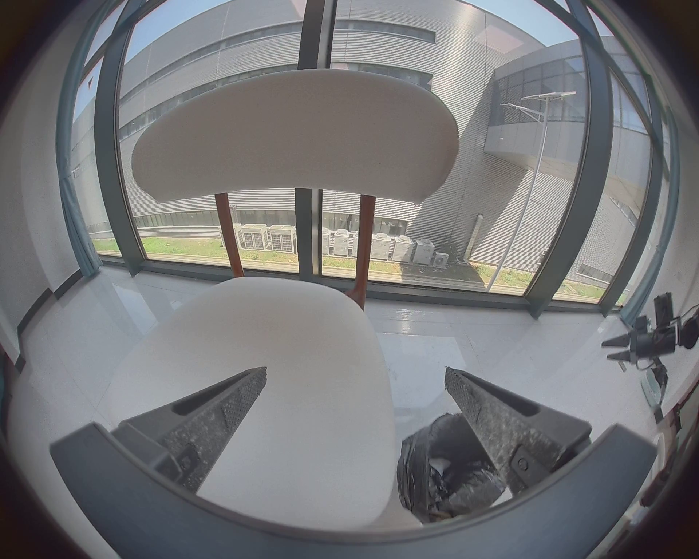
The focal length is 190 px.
depth from camera for the point at [297, 289]
(Unit: cm) Answer: 33.6
Figure out the depth difference between the point at [487, 329] and the closer point at [400, 359]
(Unit: cm) Answer: 14.8
Give the depth of the point at [217, 151] relative to the camera. (Unit: cm) Answer: 19.0
